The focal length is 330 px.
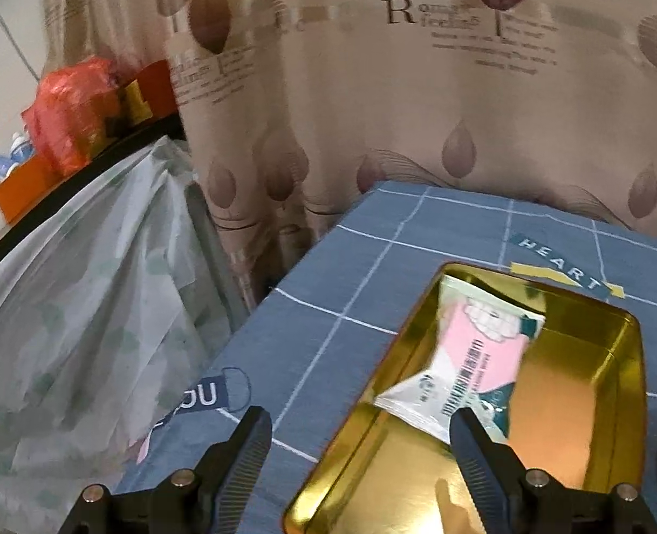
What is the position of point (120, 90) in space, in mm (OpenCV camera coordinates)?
(-449, -397, 534)

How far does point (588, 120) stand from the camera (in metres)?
0.295

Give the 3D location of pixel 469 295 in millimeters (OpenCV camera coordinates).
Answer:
(107, 20, 237)

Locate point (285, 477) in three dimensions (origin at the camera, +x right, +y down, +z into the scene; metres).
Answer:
(-0.032, 0.137, 0.186)

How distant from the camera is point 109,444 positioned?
49.5cm

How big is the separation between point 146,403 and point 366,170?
0.598 meters

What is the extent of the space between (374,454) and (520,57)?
44.9 centimetres

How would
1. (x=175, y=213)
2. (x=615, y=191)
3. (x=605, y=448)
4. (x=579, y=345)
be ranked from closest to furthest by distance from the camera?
(x=605, y=448), (x=579, y=345), (x=615, y=191), (x=175, y=213)

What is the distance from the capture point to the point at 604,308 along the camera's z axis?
188 mm

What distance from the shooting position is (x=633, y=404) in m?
0.132

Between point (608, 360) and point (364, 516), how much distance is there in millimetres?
227

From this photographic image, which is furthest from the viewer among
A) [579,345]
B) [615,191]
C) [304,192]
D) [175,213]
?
[175,213]

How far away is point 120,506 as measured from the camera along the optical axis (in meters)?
0.057

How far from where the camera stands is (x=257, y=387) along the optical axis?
247 millimetres

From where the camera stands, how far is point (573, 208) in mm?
374

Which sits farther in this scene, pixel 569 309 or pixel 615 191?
pixel 615 191

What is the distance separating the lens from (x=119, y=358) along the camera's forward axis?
1.763 ft

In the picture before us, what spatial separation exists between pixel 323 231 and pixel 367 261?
235 millimetres

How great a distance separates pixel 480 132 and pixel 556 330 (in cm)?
28.9

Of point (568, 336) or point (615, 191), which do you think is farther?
point (615, 191)

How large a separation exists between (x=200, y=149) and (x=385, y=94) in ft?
0.949

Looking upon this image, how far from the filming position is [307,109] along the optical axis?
444mm

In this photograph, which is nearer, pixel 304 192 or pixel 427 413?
pixel 427 413
